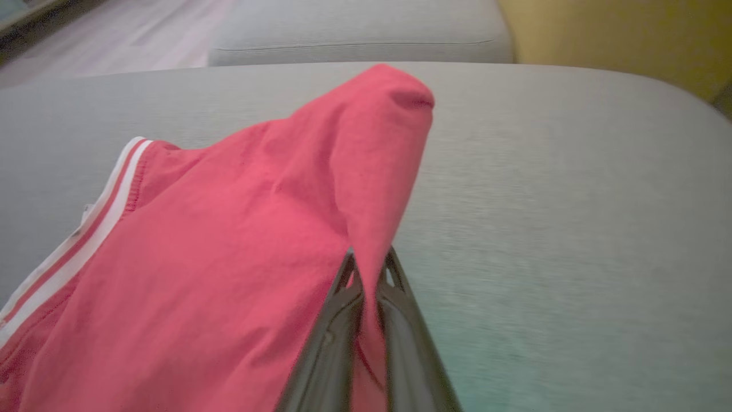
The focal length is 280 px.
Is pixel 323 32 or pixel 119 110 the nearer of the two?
pixel 119 110

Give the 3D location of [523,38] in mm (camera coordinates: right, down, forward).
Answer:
(248, -304, 438)

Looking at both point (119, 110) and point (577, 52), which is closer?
point (119, 110)

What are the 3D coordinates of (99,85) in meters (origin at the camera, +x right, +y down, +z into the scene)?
(-0.349, -0.189, 0.351)

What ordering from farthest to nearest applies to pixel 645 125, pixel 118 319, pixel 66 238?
1. pixel 645 125
2. pixel 66 238
3. pixel 118 319

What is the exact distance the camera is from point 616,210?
211 millimetres

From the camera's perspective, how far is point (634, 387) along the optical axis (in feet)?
0.480

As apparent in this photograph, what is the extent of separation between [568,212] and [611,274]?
5.1 centimetres

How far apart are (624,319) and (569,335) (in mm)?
39

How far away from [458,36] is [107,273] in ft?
1.874

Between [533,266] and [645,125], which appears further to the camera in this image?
[645,125]

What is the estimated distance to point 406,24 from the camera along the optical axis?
48.1cm

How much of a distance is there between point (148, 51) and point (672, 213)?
6.098 ft

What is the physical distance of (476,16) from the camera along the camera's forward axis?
514 mm

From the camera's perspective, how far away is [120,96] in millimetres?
322

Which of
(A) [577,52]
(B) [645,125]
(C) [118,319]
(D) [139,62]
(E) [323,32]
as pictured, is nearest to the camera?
(C) [118,319]

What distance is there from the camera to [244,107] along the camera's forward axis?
29.1cm

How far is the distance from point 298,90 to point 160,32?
1.700 metres

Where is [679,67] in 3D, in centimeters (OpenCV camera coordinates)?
(45.4, -23.6, 38.1)

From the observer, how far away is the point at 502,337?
0.162 metres

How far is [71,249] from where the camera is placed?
179 mm

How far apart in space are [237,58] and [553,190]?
525 mm

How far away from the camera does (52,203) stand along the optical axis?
0.219 m
